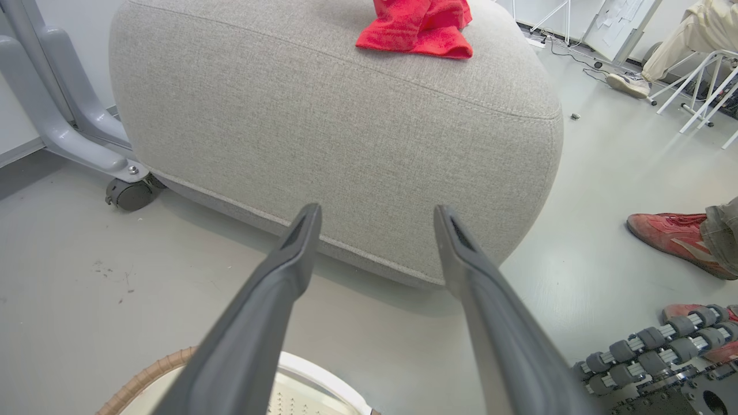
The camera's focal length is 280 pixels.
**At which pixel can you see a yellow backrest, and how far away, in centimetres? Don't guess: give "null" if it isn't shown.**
null

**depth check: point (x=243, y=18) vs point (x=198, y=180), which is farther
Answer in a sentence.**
For point (x=243, y=18) versus point (x=198, y=180), the deeper object is point (x=198, y=180).

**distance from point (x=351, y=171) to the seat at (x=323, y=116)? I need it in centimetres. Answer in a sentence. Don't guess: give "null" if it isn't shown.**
Point (x=351, y=171) and the seat at (x=323, y=116) sit about 6.0 cm from each other.

